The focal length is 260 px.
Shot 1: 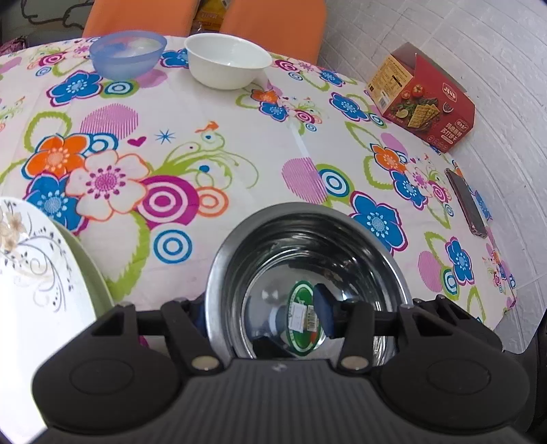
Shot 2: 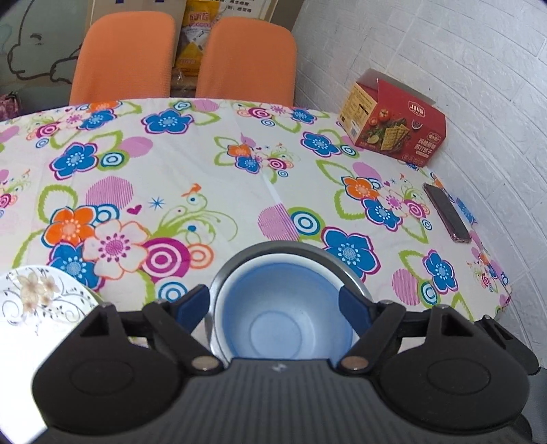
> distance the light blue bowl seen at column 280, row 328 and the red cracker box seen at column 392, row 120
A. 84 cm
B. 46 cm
B.
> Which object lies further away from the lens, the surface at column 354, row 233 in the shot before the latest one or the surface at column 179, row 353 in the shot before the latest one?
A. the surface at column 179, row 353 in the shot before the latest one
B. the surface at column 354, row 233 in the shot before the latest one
B.
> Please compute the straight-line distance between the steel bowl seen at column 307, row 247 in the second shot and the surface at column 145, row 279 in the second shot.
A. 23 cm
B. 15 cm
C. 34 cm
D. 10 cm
B.
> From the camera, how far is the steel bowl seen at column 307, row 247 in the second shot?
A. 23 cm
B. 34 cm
A.
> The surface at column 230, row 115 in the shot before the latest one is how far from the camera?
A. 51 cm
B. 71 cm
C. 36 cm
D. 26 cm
D.
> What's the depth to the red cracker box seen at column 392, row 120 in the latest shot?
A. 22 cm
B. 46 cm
B.
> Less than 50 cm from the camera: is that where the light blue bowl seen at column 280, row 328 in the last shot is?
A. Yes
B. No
A.
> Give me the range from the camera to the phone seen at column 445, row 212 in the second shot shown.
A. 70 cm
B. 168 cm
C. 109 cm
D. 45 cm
D.
